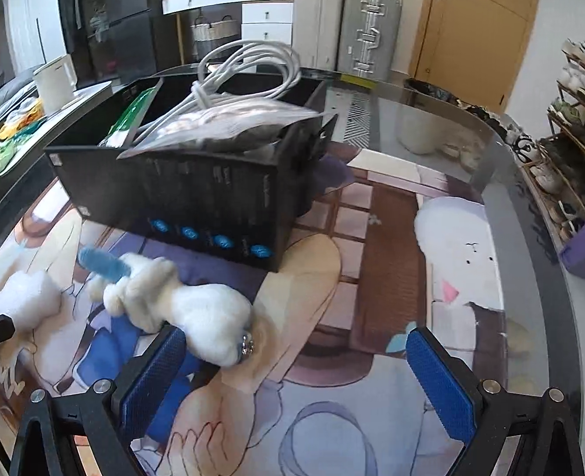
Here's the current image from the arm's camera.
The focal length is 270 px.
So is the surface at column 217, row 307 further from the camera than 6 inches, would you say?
No.
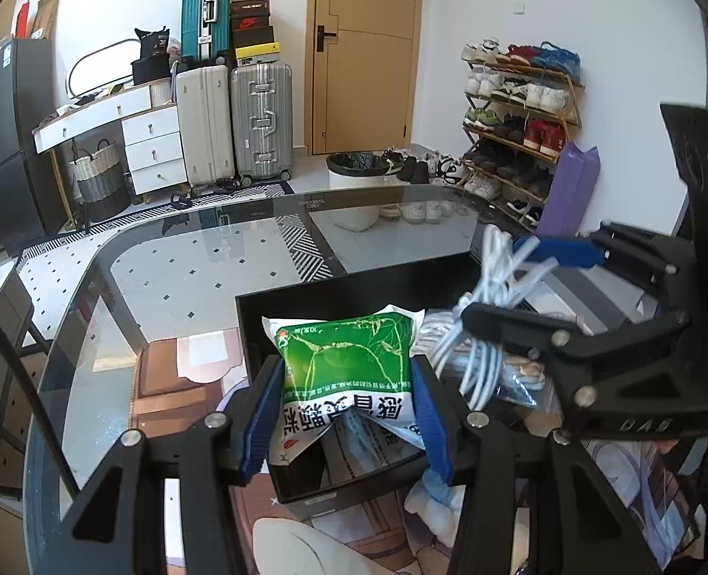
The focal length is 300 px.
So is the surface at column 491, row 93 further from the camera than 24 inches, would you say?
Yes.
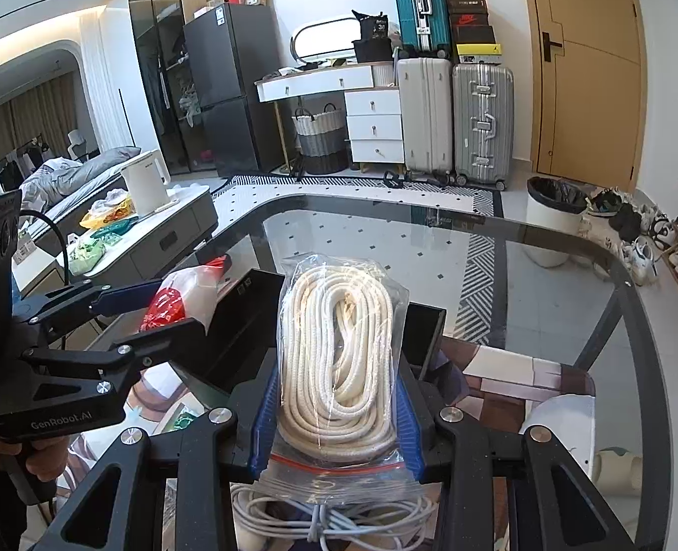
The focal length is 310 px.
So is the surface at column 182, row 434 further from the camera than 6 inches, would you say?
No.
